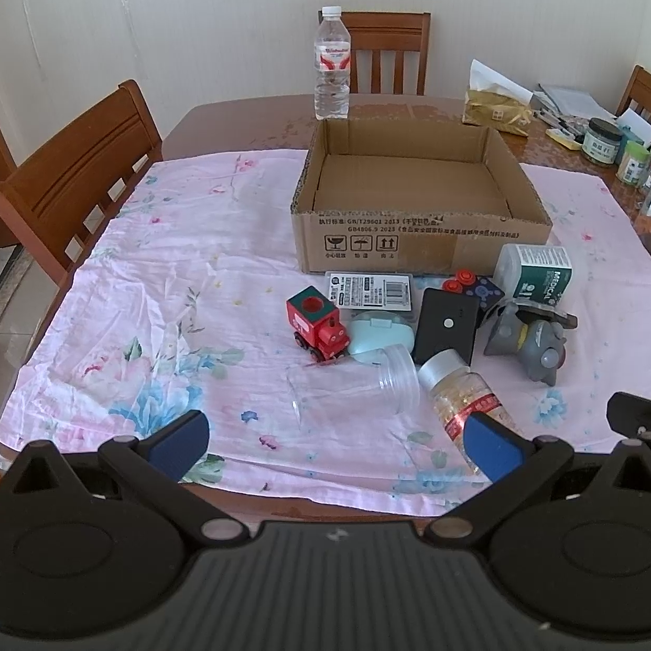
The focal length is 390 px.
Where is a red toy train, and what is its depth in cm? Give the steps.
Position in the image: (316, 324)
Opposite edges: (303, 290), (331, 360)
Span in pixels = √((331 − 303)² + (360 − 290)²) = 75 px
Physical span ≈ 6.1 cm
Depth = focal length × physical span ÷ span in pixels = 390 × 6.1 ÷ 75 = 31.7 cm
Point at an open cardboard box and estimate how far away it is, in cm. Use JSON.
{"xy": [420, 232], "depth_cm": 34.4}
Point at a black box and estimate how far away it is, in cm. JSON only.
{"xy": [449, 326], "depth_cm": 32.2}
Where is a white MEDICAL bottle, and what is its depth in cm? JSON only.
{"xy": [535, 274], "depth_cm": 31.9}
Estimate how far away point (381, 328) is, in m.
0.33
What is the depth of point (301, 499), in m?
0.26
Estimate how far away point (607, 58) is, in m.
1.02
